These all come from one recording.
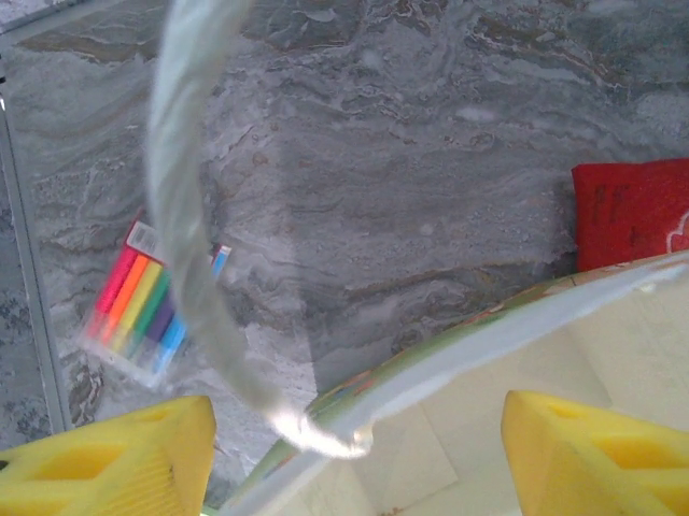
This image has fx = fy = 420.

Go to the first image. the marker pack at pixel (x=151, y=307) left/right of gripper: Left
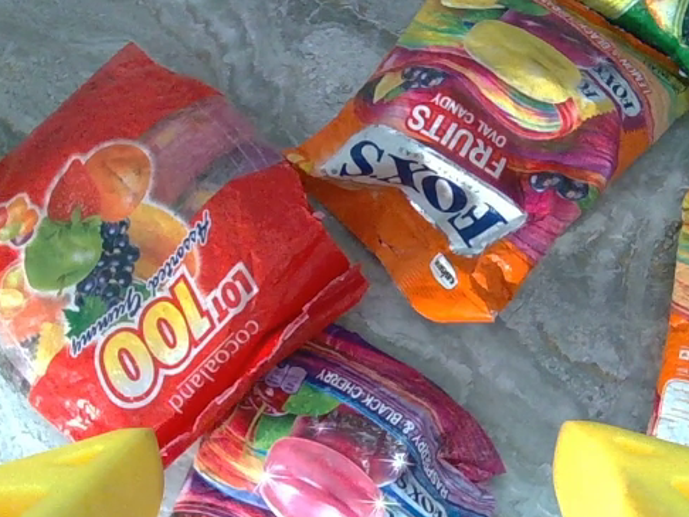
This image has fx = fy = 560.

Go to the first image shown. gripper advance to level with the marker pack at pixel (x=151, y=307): 9.4 inches
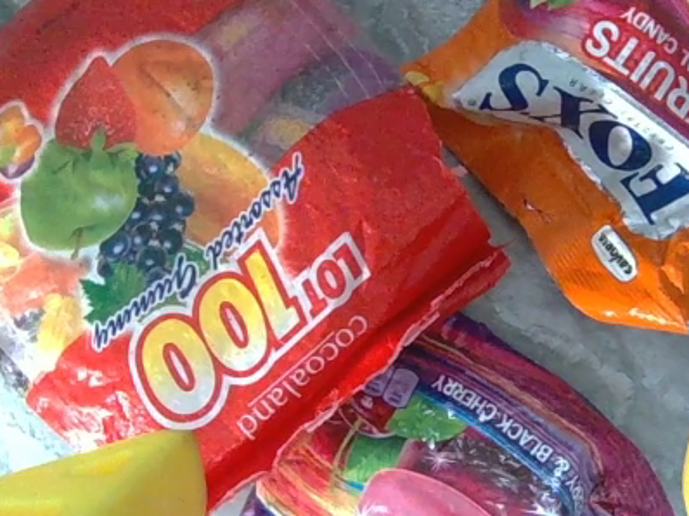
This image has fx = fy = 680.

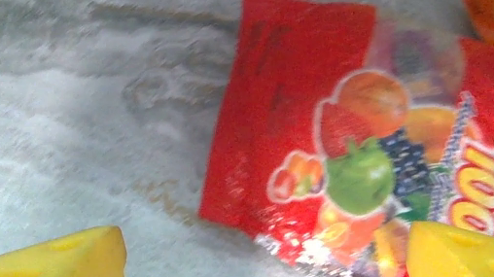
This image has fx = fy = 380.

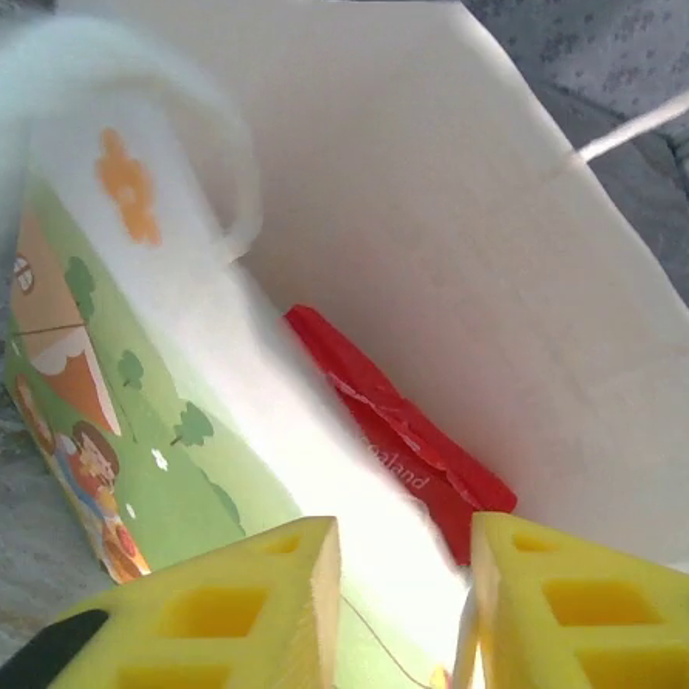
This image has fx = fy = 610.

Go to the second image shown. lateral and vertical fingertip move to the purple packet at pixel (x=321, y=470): Left: 0.5 inches, down: 3.6 inches
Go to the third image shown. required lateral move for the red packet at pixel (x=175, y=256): Left
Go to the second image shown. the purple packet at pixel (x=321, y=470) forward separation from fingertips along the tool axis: 3.2 inches
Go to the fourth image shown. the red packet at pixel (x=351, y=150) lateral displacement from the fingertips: Right: 1.7 inches
